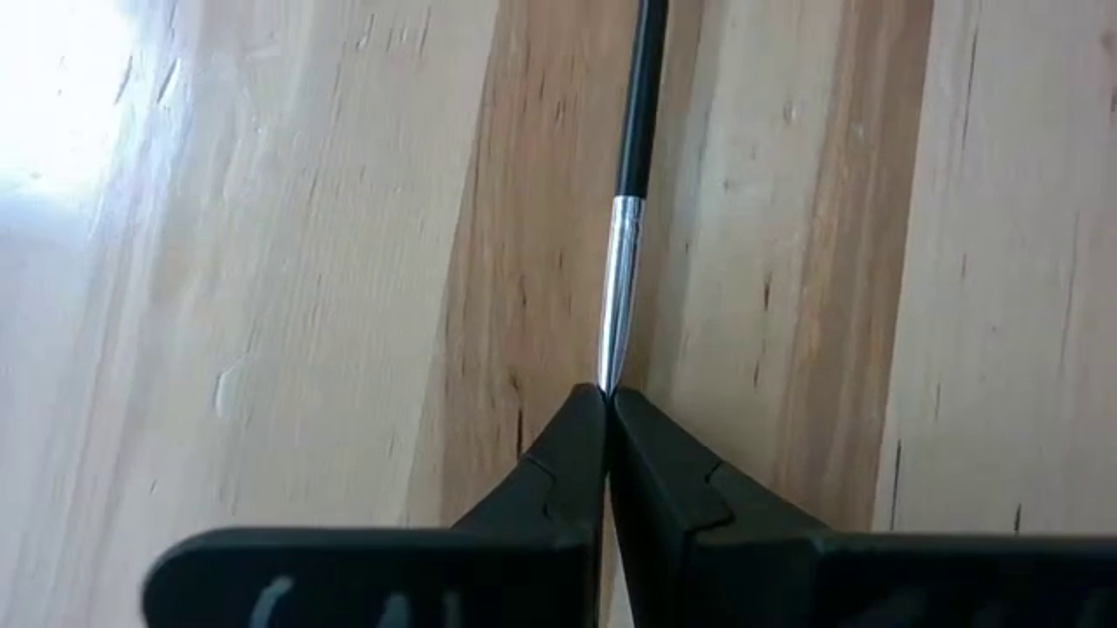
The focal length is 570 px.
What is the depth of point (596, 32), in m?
0.10
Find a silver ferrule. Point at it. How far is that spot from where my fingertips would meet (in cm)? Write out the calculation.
Where the fingertips would meet: pixel (614, 417), depth ≈ 11.0 cm
Silver ferrule: pixel (622, 259), depth ≈ 9.8 cm
Ahead = object depth − fingertip depth = 9.8 − 11.0 = -1.2 cm
Right of the fingertips ≈ 0.0 cm
Down from the fingertips ≈ -2.9 cm
Total distance = √(ahead² + right² + down²) = √((-1.2)² + 0.0² + (-2.9)²) = 3.1 cm
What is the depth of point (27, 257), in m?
0.12
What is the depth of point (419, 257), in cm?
10.5
